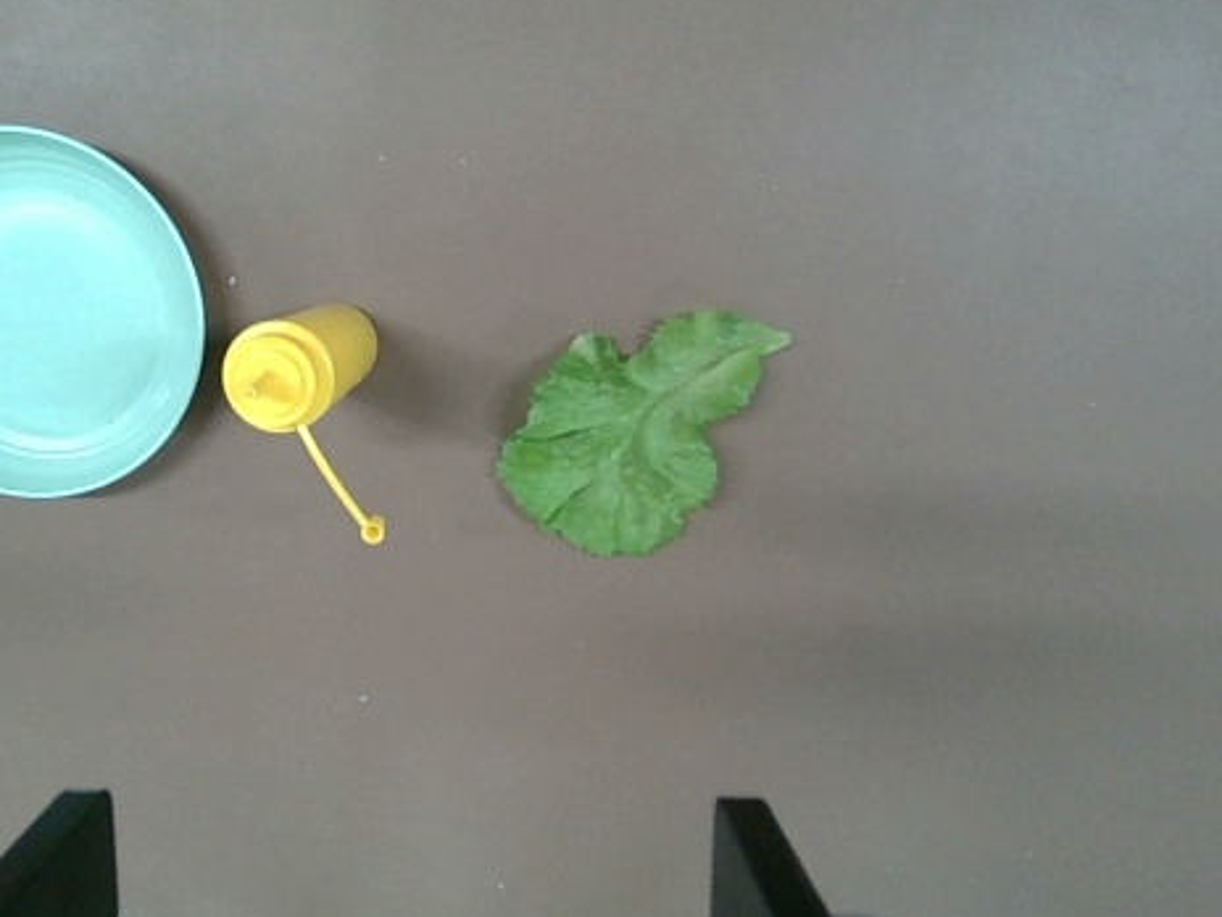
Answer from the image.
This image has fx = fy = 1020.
Prompt: Suppose this photo were printed on window glass so it reads correctly from indoors. Seen from outdoors, is the yellow squeeze bottle at pixel [288, 367] to the right or left of the green lettuce leaf?
Response: right

Prompt: Looking at this photo's reflection in a mirror, which side of the picture is the yellow squeeze bottle at pixel [288, 367] on, right or left?
Response: right

Prompt: Would you need to subtract from the mint green plate at pixel [19, 280]'s x-coordinate to reach the centre's x?
Response: no

Prompt: If this photo were printed on thin paper and viewed from the back against a light, which side would the mint green plate at pixel [19, 280] be on, left or right?
Response: right

